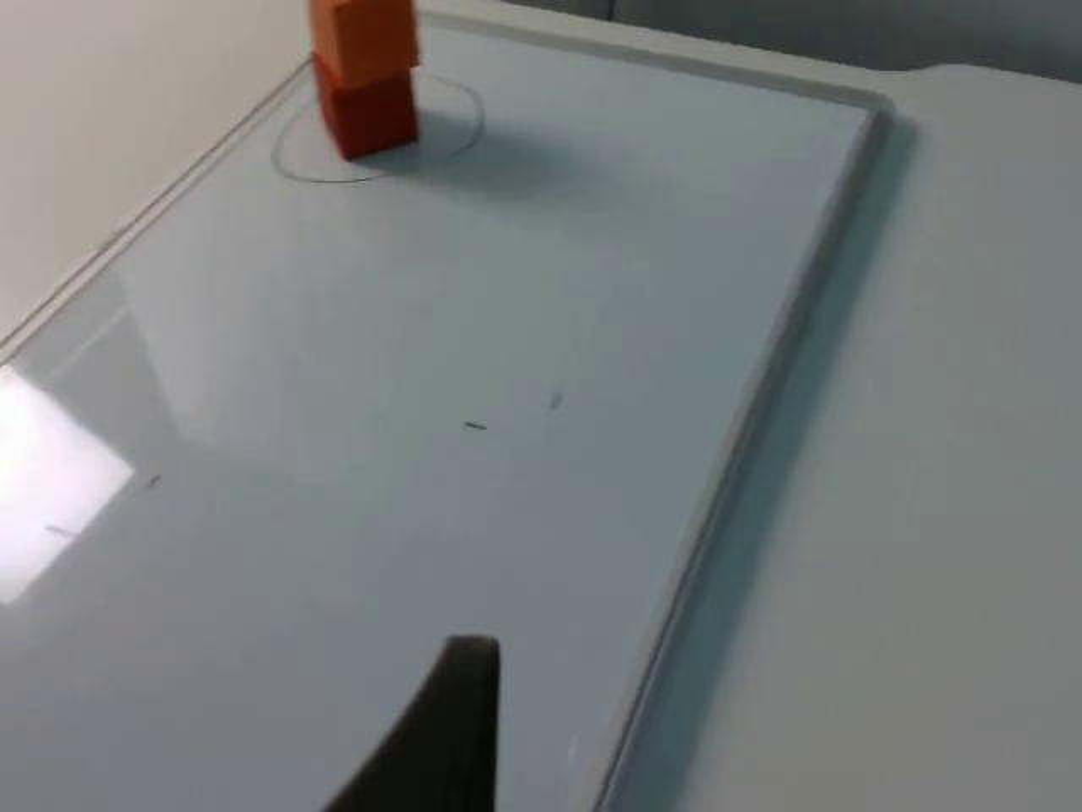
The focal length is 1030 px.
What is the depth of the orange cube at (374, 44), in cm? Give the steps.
Physical size ≈ 6.0 cm
Opposite edges: (313, 44), (416, 44)
Size in pixels = 416 - 313 = 103 px
Depth = focal length * physical size / size in pixels = 1030 * 6.0 / 103 = 60.0 cm
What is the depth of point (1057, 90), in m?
0.678
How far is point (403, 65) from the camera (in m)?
0.610
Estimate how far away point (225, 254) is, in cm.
59.1
